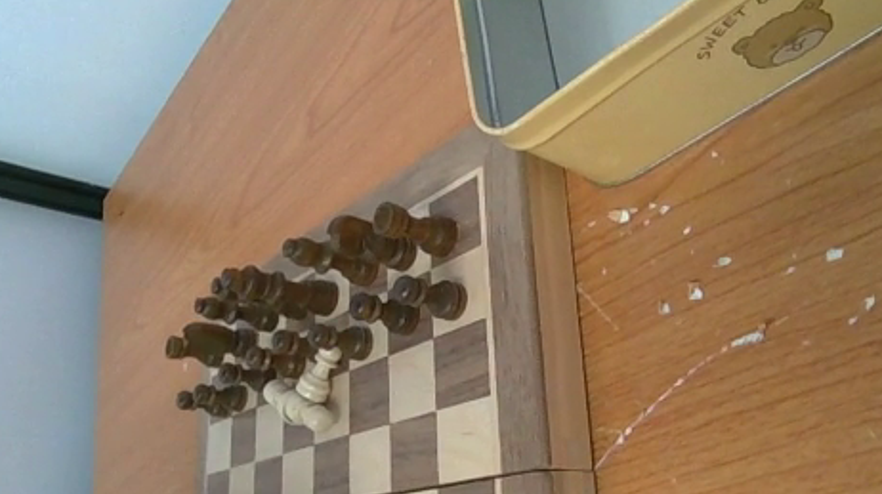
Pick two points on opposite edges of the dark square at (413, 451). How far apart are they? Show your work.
True size ≈ 2.8 cm
Edges: (413, 419), (415, 489)
Size in the image = √((415 − 413)² + (489 − 419)²) = 70 px
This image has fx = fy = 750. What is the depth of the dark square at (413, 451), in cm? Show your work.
Depth = focal length × true size ÷ size in the image = 750 × 2.8 ÷ 70 = 30.0 cm
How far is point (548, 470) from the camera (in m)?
0.248
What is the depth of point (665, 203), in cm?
25.6
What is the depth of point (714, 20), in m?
0.199
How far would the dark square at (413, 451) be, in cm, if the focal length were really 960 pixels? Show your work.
Depth = focal length × true size ÷ size in the image = 960 × 2.8 ÷ 70 = 38.4 cm
